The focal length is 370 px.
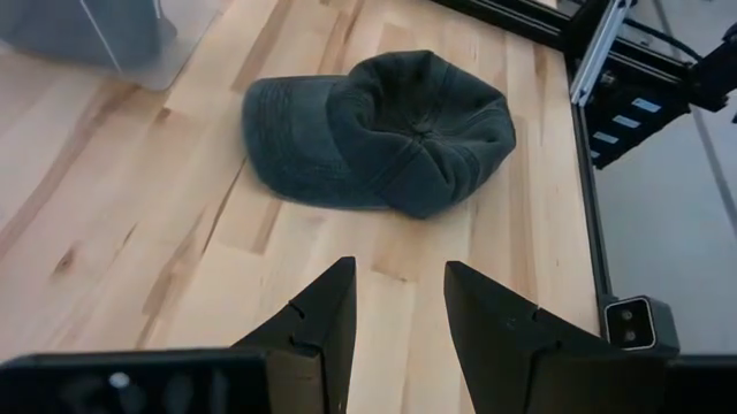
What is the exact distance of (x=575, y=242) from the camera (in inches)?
17.16

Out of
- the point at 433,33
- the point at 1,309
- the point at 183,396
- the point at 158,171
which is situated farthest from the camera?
the point at 433,33

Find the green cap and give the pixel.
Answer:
(380, 129)

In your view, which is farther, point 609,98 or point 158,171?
point 609,98

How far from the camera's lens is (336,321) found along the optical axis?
0.07 m

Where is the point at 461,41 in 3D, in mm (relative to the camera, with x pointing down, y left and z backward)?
(-258, -137, -567)

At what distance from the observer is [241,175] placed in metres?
0.36

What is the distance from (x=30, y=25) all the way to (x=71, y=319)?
276 millimetres

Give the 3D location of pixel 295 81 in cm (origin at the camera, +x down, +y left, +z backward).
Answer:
(-12.5, 7.4, -35.8)

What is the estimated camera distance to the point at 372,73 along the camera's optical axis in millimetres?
365

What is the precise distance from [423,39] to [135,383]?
0.58 metres

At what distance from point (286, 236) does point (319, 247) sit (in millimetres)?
32

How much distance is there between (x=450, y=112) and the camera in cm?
41.2

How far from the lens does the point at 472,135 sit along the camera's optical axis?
0.40 m

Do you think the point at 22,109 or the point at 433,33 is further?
the point at 433,33

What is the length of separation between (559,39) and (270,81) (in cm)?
46.0

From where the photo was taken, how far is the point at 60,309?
0.851ft

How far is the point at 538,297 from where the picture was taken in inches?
14.94
